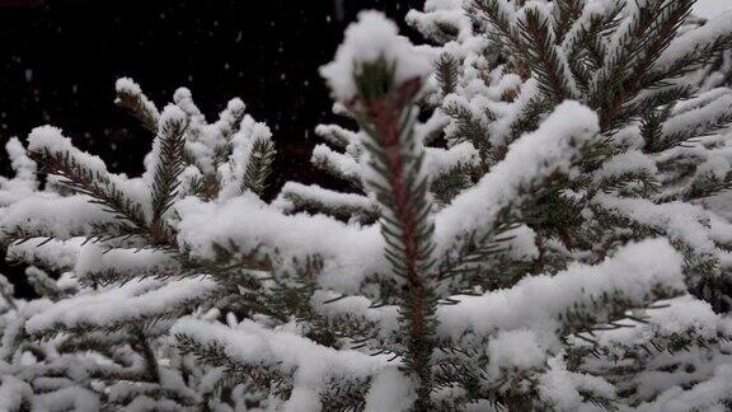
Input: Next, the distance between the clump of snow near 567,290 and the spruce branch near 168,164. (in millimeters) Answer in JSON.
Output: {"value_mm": 348}
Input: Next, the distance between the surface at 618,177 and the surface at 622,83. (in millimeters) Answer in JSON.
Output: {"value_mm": 107}
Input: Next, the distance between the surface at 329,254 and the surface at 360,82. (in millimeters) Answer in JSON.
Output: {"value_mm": 142}
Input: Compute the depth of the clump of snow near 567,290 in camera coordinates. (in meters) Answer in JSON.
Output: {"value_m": 0.42}
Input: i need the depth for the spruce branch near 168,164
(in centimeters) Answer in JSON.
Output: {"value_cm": 55}
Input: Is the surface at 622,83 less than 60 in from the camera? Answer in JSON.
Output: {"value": true}
